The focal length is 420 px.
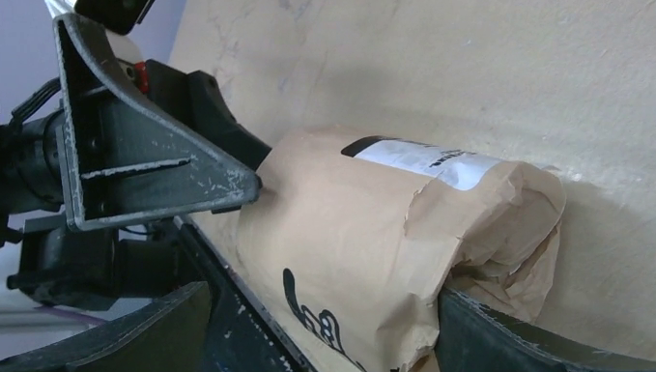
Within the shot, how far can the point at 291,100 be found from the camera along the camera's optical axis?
37.5 centimetres

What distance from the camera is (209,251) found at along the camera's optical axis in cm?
44.4

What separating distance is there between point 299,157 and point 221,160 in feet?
0.116

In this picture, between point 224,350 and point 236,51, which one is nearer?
point 224,350

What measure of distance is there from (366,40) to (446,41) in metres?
0.073

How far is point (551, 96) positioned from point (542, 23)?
4.0cm

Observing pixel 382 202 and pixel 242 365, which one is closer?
pixel 382 202

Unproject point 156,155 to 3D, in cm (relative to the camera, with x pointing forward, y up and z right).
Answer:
(19.1, 1.4, -7.9)

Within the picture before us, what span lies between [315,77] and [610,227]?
0.243m

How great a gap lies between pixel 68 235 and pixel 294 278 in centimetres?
30.7

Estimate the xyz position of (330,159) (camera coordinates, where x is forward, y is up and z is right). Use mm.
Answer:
(182, 11, 1)

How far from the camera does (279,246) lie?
181mm

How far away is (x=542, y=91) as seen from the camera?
0.210 m

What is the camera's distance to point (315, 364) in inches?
11.83

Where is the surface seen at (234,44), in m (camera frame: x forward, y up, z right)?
(0.480, 0.163, -0.108)

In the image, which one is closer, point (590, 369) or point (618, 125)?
point (590, 369)

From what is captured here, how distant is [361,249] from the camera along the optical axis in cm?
14.9

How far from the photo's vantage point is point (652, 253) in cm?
16.8

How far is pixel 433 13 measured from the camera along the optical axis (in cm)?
26.9

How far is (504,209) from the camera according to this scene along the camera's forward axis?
138 mm

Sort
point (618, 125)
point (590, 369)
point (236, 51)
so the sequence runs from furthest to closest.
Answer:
1. point (236, 51)
2. point (618, 125)
3. point (590, 369)

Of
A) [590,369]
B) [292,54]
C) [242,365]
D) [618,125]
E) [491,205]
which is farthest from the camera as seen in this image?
[292,54]

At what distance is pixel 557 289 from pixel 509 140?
7.6 centimetres
